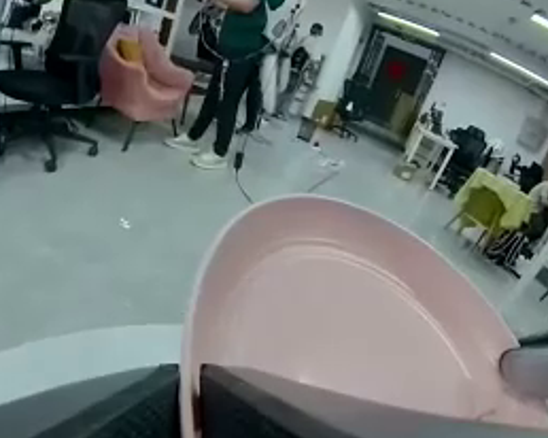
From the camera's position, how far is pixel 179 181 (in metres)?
1.864

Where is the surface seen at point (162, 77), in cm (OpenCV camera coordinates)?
(-81.0, -109.1, 220.9)

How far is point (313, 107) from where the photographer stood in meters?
5.508

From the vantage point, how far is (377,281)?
20.6 cm

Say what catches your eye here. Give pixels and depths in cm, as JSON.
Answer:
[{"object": "pink plate", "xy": [351, 319], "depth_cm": 18.8}]

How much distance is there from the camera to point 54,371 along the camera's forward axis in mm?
152

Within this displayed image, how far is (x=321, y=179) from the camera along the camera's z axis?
2.976 m

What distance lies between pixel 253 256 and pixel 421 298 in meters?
0.124

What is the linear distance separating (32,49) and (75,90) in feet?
1.868

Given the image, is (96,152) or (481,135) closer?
(96,152)

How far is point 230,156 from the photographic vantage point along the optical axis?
2.590m

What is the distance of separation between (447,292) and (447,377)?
54 mm

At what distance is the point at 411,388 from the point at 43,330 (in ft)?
3.151

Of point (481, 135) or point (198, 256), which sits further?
point (481, 135)

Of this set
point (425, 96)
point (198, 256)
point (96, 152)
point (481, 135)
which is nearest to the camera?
point (198, 256)

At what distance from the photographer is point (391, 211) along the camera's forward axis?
2971mm

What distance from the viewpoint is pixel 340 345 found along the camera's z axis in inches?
7.02

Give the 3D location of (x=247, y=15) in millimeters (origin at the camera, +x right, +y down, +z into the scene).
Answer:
(-111, -1251, 1788)
